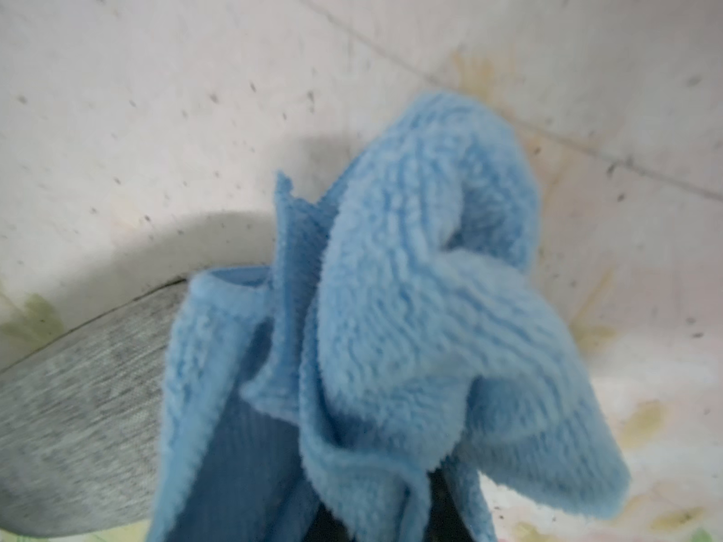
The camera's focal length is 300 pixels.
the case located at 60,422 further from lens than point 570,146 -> yes
